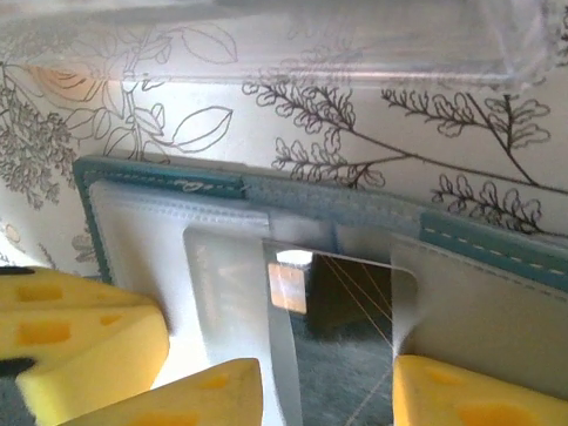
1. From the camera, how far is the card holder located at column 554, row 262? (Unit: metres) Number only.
0.070
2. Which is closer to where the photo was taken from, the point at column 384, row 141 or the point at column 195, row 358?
point at column 384, row 141
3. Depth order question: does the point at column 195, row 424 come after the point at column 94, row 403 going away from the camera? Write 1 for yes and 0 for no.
0
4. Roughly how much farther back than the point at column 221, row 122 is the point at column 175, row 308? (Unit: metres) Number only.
0.023
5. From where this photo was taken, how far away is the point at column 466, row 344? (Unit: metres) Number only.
0.082
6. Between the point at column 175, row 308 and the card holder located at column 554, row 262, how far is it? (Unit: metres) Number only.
0.092
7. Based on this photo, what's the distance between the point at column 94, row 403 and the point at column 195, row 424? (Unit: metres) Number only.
0.042
